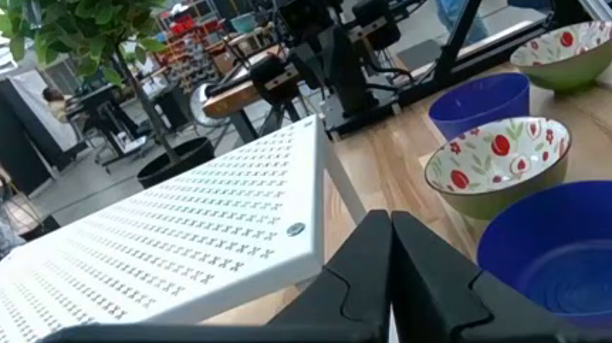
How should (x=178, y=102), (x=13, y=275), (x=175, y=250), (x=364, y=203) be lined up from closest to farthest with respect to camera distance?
(x=175, y=250)
(x=13, y=275)
(x=364, y=203)
(x=178, y=102)

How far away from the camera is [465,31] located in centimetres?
69.4

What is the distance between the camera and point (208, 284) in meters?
0.219

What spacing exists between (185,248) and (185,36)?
3891 millimetres

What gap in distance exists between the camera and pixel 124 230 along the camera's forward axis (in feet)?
1.186

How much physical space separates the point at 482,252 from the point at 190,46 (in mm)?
3906

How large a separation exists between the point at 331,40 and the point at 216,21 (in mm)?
3494

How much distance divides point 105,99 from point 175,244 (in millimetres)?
3991

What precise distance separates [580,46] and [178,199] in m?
0.488

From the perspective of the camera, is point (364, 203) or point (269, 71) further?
point (269, 71)

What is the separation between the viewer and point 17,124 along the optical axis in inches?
142.54

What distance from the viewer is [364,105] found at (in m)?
0.749

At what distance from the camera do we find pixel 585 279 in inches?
10.99

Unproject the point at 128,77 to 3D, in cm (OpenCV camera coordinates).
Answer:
(-25.9, -14.0, 70.1)

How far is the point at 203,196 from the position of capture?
1.114 feet

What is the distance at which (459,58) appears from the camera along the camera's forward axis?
2.412 ft

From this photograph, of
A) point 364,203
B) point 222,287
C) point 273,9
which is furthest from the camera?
point 273,9

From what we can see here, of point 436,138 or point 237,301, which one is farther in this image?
point 436,138

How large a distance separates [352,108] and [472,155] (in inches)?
14.14

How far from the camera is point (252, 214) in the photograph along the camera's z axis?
0.267m

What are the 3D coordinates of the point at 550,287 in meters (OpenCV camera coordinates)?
(0.161, 0.076, 0.289)

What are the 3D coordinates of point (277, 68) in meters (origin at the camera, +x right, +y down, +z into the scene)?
(-0.034, -0.129, 0.577)

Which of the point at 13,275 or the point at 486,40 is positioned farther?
the point at 486,40
